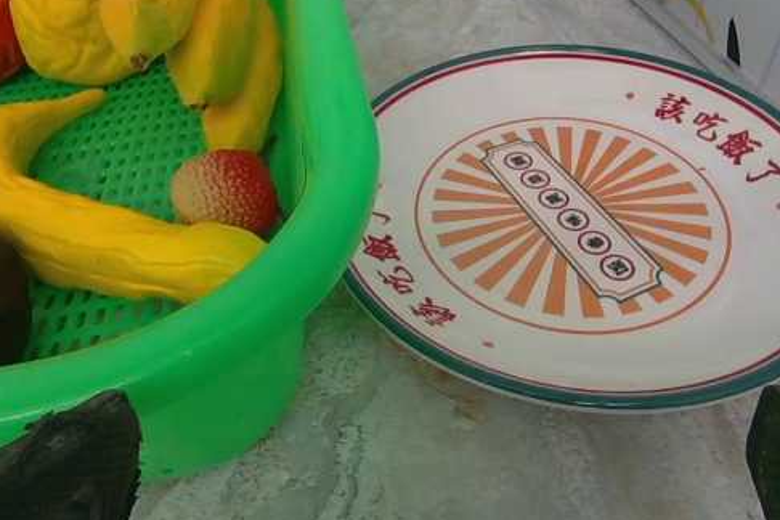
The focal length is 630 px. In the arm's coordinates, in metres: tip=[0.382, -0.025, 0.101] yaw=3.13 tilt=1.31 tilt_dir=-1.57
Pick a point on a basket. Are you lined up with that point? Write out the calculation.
Basket: at (207, 369)
Going straight down, the gripper lands: below the image
Gap right in the image ≈ -0.040 m
Gap up in the image ≈ 0.012 m
Image right, in the arm's axes = (cos(yaw), sin(yaw)) = (cos(3.13), sin(3.13)) = (-1.000, 0.012)
Image up, in the arm's axes = (-sin(yaw), cos(yaw)) = (-0.012, -1.000)
Move = gap right * image right + gap up * image up = -0.040 * (-1.000, 0.012) + 0.012 * (-0.012, -1.000) = (0.040, -0.012) m
Goal = tip + move = (0.382, -0.025) + (0.040, -0.012) = (0.422, -0.037) m
Distance to move = sqrt(0.040^2 + (-0.012)^2) = 0.042 m
Lined up (within 0.02 m)? 0.042 >= 0.02, so no
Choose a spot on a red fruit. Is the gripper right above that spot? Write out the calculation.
Red fruit: at (225, 186)
Going straight down, the gripper lands: below the image
Gap right in the image ≈ -0.079 m
Gap up in the image ≈ 0.123 m
Image right, in the arm's axes = (cos(yaw), sin(yaw)) = (cos(3.13), sin(3.13)) = (-1.000, 0.012)
Image up, in the arm's axes = (-sin(yaw), cos(yaw)) = (-0.012, -1.000)
Move = gap right * image right + gap up * image up = -0.079 * (-1.000, 0.012) + 0.123 * (-0.012, -1.000) = (0.078, -0.124) m
Goal = tip + move = (0.382, -0.025) + (0.078, -0.124) = (0.460, -0.149) m
Distance to move = sqrt(0.078^2 + (-0.124)^2) = 0.146 m
Lined up (within 0.02 m)? 0.146 >= 0.02, so no
